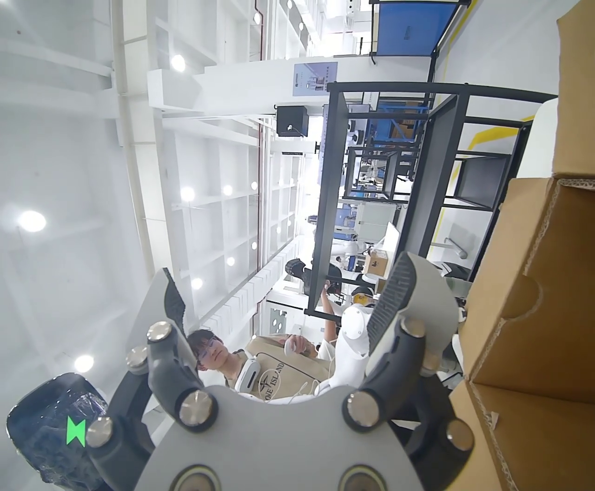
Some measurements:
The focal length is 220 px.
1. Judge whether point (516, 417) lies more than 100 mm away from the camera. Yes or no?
yes
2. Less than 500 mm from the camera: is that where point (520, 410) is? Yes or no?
yes
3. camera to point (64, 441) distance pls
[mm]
~347 mm
